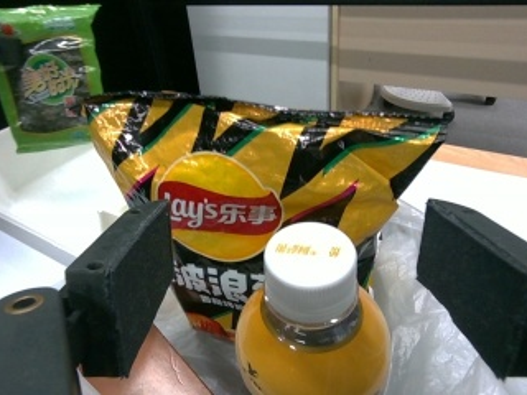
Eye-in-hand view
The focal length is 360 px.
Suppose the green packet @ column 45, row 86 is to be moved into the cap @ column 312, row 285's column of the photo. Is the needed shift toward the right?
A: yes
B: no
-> A
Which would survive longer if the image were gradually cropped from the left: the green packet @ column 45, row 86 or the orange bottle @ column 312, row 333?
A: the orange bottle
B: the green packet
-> A
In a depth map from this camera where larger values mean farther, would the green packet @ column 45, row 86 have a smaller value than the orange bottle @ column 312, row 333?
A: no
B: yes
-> A
